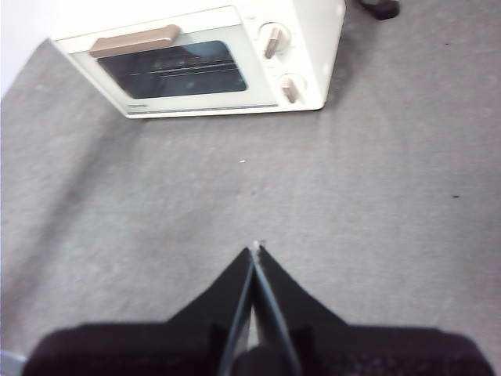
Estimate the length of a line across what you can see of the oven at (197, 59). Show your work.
True span ~ 39.4 cm
Edge pixels: (66, 59), (335, 59)
Span in pixels = 335 - 66 = 269 px
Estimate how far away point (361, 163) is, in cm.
45.4
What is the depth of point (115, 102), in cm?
60.4
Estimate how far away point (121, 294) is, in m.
0.483
